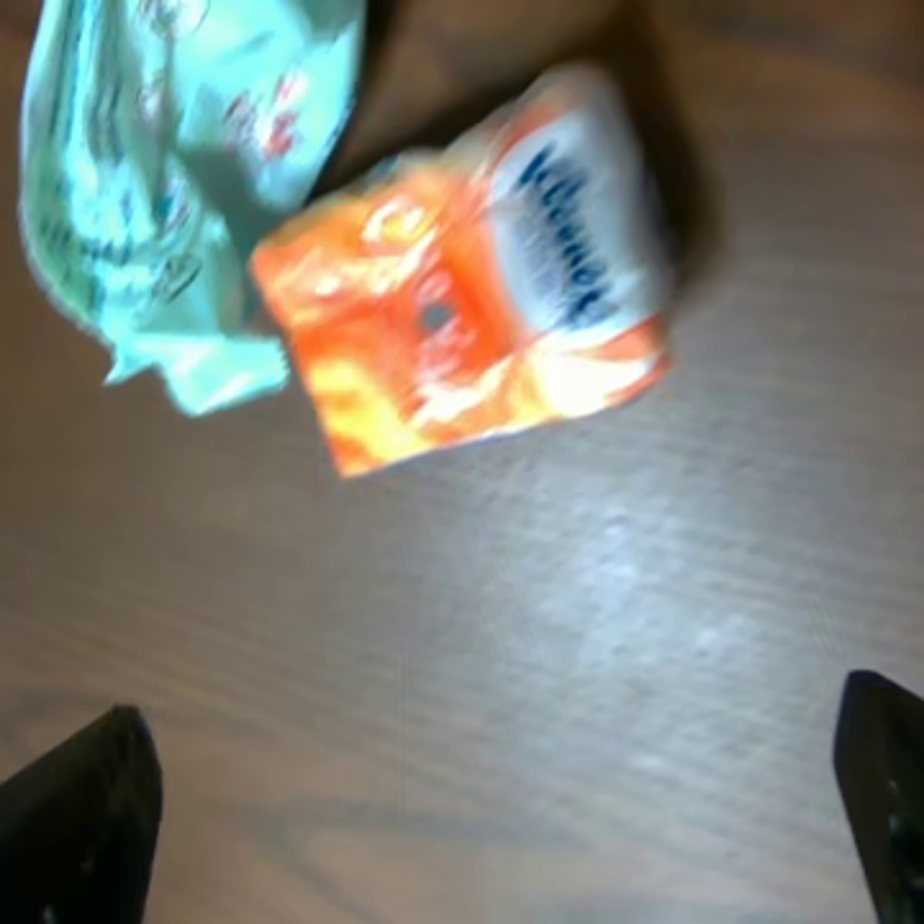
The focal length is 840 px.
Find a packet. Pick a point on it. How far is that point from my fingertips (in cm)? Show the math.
Where the fingertips would meet: pixel (470, 764), depth ≈ 9.5 cm
Packet: pixel (465, 283), depth ≈ 14.3 cm
Forward = object depth − fingertip depth = 14.3 − 9.5 = 4.8 cm
Right of the fingertips ≈ -0.1 cm
Down from the fingertips ≈ -6.5 cm
Straight-line distance = √(forward² + right² + down²) = √(4.8² + (-0.1)² + (-6.5)²) = 8.1 cm
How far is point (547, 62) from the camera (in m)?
0.15
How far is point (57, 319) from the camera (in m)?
0.22
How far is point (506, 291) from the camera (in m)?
0.14
